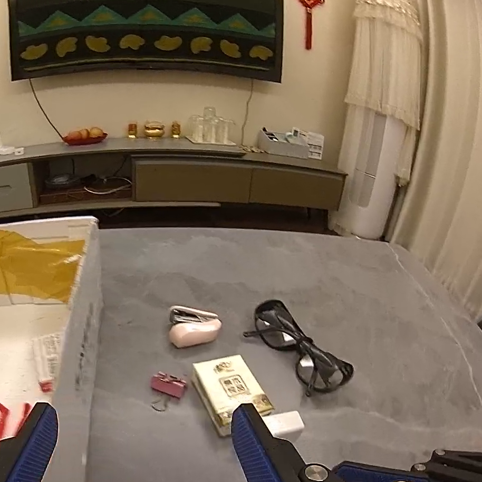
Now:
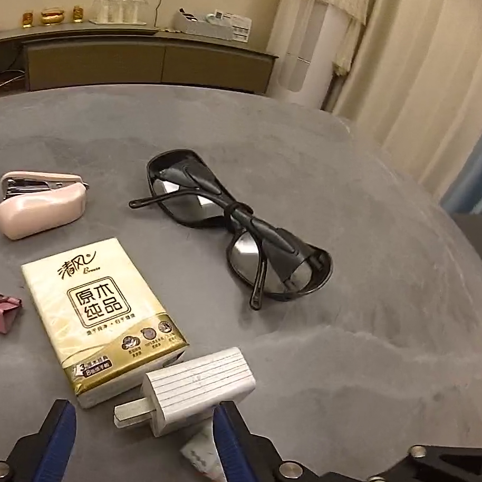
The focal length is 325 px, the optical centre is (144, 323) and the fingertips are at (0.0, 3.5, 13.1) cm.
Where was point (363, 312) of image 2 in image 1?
[376, 401]
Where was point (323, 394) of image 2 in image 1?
[343, 443]
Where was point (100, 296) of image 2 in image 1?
[234, 383]
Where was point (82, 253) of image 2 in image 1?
[224, 361]
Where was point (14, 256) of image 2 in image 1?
[179, 357]
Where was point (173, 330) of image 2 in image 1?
[267, 402]
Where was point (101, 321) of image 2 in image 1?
[235, 394]
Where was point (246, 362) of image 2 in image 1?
[300, 419]
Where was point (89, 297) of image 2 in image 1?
[229, 383]
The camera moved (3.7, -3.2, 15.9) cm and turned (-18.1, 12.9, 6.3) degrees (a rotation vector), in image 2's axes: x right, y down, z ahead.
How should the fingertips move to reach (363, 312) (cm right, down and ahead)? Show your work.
Same point in image 1: (376, 401)
Lens distortion: too large to triangulate
Depth ≈ 19.3 cm
Right of the camera ≈ 15.6 cm
Down from the camera ≈ -0.8 cm
From the fingertips = (right, down, depth) - fingertips = (15.6, -0.8, 19.3) - (0.0, 3.5, 13.1) = (15.6, -4.3, 6.2) cm
Between the fingers? no
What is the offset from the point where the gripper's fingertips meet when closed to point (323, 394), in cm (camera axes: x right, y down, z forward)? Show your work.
Same point in image 1: (343, 443)
Lens distortion: too large to triangulate
Depth ≈ 15.7 cm
Right of the camera ≈ 9.9 cm
Down from the camera ≈ 4.0 cm
From the fingertips = (right, down, depth) - fingertips = (9.9, 4.0, 15.7) - (0.0, 3.5, 13.1) = (9.9, 0.5, 2.6) cm
Between the fingers? no
